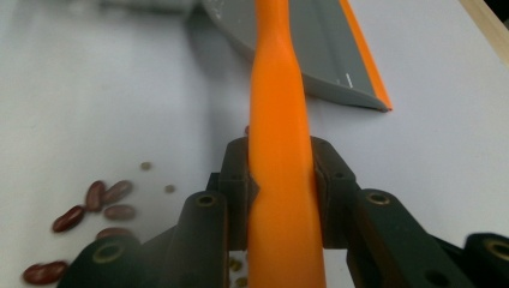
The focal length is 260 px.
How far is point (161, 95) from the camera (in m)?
0.170
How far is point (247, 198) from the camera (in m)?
0.078
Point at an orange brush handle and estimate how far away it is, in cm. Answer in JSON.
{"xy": [285, 250], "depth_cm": 7.1}
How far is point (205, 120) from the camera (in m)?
0.167
